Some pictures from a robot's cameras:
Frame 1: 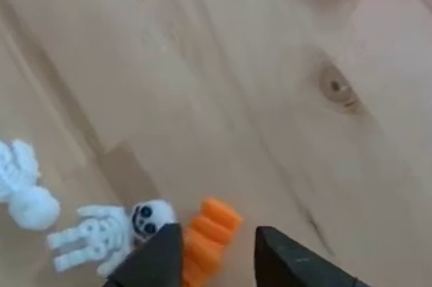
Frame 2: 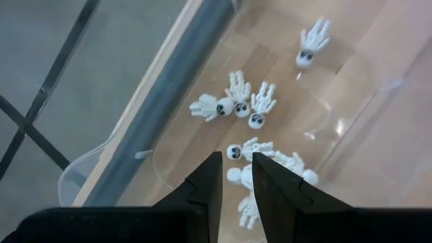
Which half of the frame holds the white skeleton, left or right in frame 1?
left
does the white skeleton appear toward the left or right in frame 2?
right
